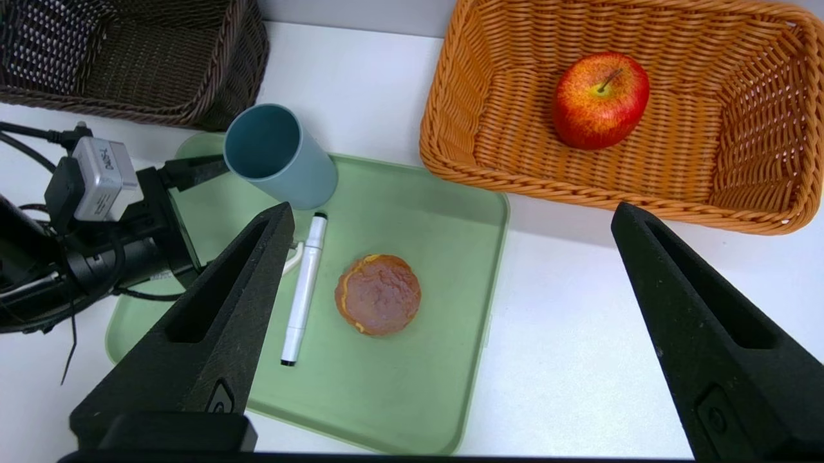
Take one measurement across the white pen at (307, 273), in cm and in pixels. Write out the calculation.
True size ≈ 15.2 cm
Edge pixels: (288, 365), (320, 213)
Apparent size = sqrt((320 - 288)^2 + (365 - 213)^2) = 155 px
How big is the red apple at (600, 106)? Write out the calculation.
True size ≈ 8.1 cm
Edge pixels: (595, 148), (607, 52)
Apparent size = sqrt((607 - 595)^2 + (148 - 52)^2) = 97 px
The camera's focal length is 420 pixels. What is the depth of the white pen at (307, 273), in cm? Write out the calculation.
Depth = focal length * true size / apparent size = 420 * 15.2 / 155 = 41.2 cm
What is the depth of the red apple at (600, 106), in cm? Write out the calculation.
Depth = focal length * true size / apparent size = 420 * 8.1 / 97 = 35.1 cm
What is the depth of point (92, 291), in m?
0.304
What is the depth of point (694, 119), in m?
0.396
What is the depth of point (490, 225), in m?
0.415
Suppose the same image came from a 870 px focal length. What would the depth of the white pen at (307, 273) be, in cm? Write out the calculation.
Depth = focal length * true size / apparent size = 870 * 15.2 / 155 = 85.3 cm
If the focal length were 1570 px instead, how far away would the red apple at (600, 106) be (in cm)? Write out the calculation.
Depth = focal length * true size / apparent size = 1570 * 8.1 / 97 = 131.1 cm
